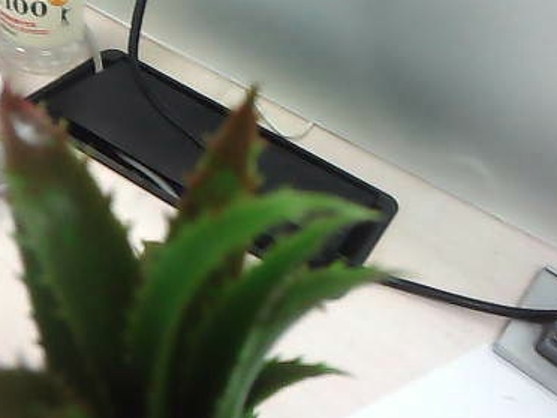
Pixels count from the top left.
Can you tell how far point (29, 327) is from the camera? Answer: 35.9 cm.
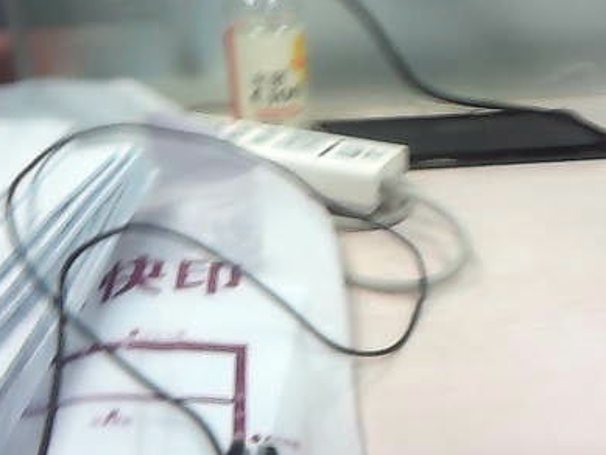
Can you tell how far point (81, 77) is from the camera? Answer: 65.1 cm.
